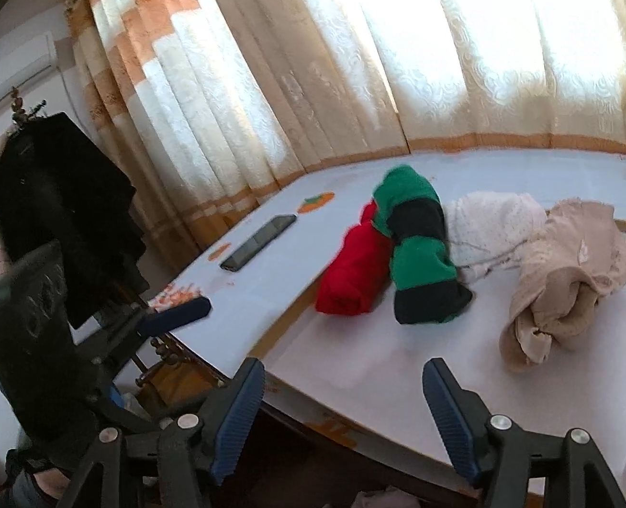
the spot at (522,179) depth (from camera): 35.7 cm
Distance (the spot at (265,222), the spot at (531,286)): 54.4 cm
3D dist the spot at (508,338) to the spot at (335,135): 66.0 cm
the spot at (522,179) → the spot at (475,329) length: 30.6 cm
